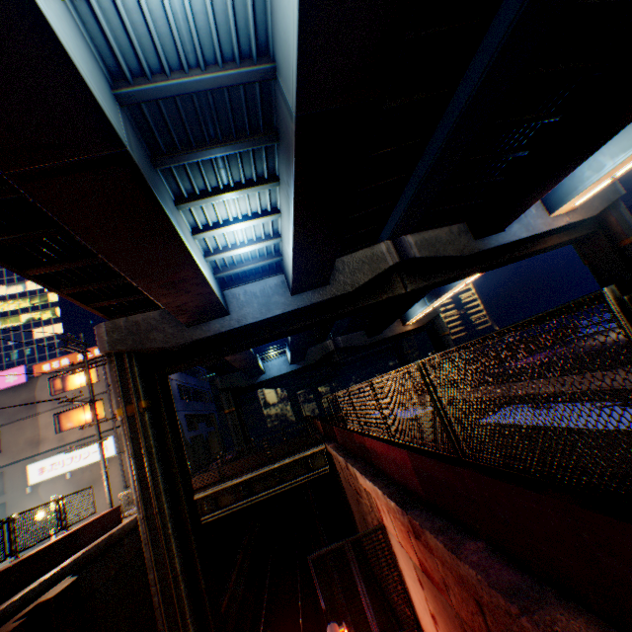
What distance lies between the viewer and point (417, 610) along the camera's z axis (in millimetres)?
7648

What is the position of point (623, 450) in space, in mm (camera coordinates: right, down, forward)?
(4457, 1953, 4578)

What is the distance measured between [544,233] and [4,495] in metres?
41.3

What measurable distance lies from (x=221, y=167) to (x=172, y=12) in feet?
12.5

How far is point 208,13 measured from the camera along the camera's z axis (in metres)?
5.70

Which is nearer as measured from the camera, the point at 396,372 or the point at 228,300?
the point at 396,372

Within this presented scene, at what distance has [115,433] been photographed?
24.9m

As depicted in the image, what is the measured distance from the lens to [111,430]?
24922 millimetres

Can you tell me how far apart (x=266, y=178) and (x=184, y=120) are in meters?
3.07

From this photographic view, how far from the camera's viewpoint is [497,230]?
18.5 meters

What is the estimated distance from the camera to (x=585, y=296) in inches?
66.1

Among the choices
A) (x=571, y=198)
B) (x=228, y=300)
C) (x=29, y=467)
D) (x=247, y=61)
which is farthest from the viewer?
(x=29, y=467)

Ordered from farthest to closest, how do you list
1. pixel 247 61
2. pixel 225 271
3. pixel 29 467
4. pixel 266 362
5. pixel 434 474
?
pixel 266 362 > pixel 29 467 > pixel 225 271 > pixel 247 61 > pixel 434 474

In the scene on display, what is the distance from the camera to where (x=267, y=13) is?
606cm

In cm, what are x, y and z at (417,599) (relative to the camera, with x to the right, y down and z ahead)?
(233, 653, 727)

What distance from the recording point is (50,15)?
4.07 m

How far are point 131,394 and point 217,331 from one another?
4.92 meters

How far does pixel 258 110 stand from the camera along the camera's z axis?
7.85 meters

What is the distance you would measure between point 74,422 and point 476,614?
30686mm

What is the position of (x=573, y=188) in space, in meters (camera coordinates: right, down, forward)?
(14.31, -7.11, 17.58)

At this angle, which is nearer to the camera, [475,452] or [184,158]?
[475,452]

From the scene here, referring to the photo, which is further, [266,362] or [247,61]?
[266,362]

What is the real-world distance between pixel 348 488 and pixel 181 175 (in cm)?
1406
